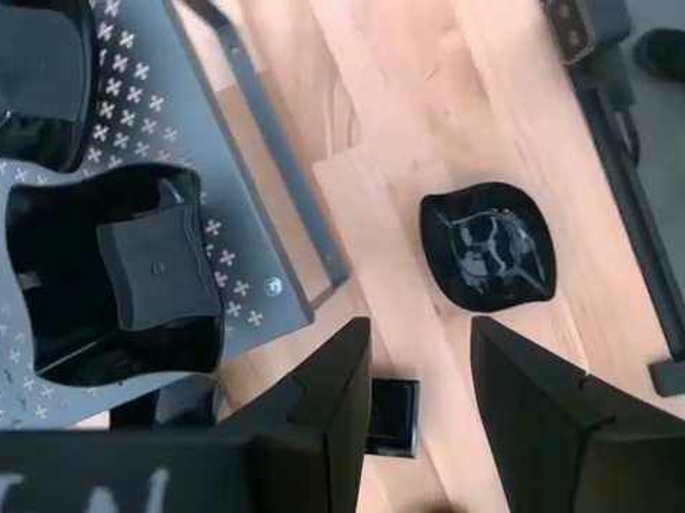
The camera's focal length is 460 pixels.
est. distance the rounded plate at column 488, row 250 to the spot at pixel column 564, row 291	3 in
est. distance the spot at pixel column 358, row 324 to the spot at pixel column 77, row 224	7 in
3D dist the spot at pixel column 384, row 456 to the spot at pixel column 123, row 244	10 in
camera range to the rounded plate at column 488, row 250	13 in
